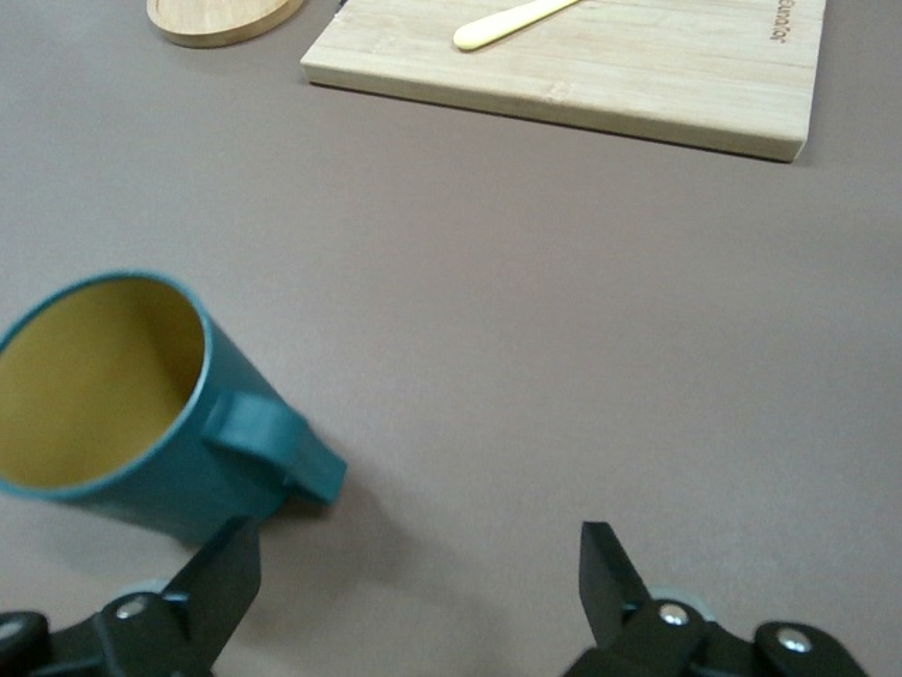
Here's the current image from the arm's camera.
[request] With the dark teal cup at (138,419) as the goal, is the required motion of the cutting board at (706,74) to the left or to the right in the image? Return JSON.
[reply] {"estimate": "left"}
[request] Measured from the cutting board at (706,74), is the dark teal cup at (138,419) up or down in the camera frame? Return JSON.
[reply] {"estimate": "down"}
